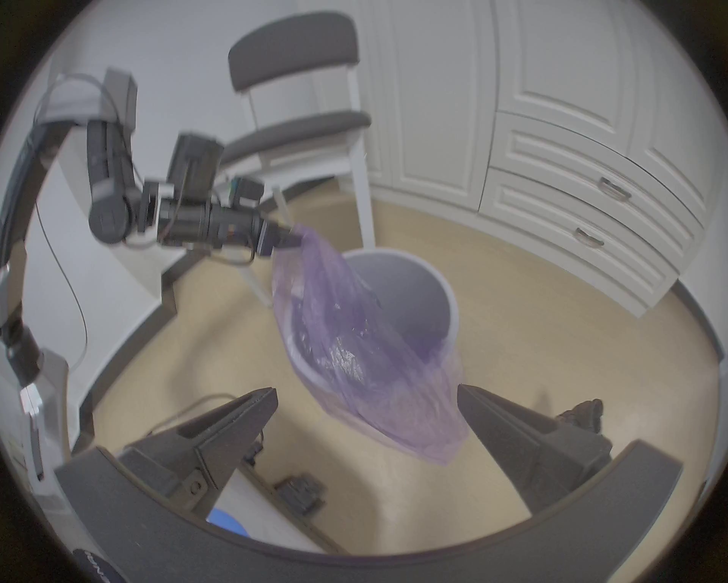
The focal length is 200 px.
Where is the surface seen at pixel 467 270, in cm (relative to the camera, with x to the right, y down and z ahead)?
(32.9, -6.8, 58.4)

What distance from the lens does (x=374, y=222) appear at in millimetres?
823

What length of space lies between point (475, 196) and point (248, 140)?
71.0 centimetres

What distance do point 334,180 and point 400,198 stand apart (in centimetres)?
63.5

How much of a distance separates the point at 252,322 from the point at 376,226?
0.596m

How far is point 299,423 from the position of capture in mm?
367

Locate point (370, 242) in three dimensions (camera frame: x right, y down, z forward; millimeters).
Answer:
(14, -106, 415)

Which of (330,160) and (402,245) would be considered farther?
(402,245)

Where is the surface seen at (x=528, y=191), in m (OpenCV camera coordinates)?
(0.522, -0.320, 0.469)

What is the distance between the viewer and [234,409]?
6.2 cm

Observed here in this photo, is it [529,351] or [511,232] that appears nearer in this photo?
[529,351]

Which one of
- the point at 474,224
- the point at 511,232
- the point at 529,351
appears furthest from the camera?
the point at 474,224

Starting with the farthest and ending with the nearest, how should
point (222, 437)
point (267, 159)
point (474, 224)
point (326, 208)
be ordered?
point (326, 208) > point (474, 224) > point (267, 159) > point (222, 437)

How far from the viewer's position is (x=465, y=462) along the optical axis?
27.8 cm

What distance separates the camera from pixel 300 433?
35.3 cm

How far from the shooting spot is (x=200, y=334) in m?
0.549

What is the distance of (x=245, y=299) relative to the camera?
621 mm

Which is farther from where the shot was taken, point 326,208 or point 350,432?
point 326,208

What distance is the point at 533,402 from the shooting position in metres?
0.316

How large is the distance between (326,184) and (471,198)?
0.939 metres

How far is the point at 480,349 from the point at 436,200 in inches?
24.24

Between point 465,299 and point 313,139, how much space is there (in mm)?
517

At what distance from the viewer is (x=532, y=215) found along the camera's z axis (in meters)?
0.508
